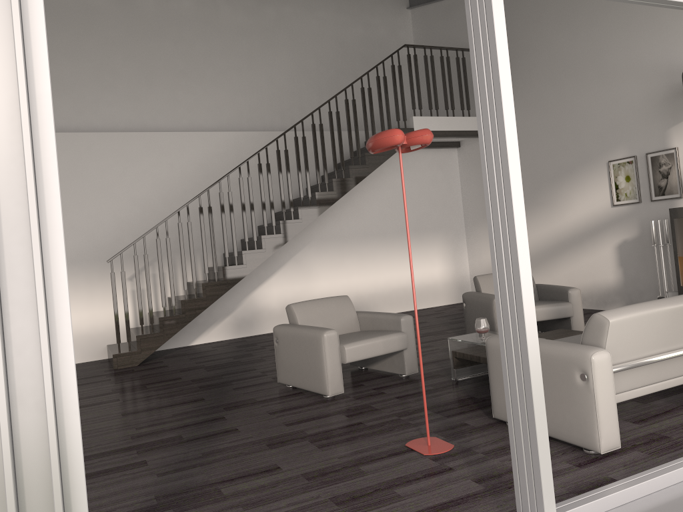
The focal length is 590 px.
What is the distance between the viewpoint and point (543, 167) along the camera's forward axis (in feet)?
28.1

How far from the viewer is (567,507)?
2.32 metres

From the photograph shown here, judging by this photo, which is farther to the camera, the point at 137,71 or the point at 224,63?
the point at 224,63

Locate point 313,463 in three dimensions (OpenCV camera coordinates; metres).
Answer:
(-0.15, 1.27, 3.27)

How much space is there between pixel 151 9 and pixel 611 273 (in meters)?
7.80

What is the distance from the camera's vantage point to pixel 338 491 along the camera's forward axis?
287 cm

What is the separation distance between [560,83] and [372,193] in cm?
323

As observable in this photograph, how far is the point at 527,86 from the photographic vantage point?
871cm

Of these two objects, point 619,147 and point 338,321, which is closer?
point 338,321

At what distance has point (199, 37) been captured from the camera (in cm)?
956

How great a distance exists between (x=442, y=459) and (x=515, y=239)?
1540 mm

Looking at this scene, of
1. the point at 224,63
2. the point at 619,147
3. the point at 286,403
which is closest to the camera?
the point at 286,403

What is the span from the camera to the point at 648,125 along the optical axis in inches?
276

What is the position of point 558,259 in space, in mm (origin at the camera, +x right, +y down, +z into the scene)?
(3100, 379, 8441)

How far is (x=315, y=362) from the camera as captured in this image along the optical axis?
15.3ft

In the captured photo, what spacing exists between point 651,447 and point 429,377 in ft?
7.09

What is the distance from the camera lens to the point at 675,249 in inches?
242

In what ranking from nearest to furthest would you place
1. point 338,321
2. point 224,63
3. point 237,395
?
point 237,395 < point 338,321 < point 224,63

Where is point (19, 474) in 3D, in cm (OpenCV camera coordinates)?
(-79, 59, 145)

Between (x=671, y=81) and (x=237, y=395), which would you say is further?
(x=671, y=81)

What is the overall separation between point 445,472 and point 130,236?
6.15 m

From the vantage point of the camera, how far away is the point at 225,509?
2786 mm

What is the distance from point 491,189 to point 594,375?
1.30 m
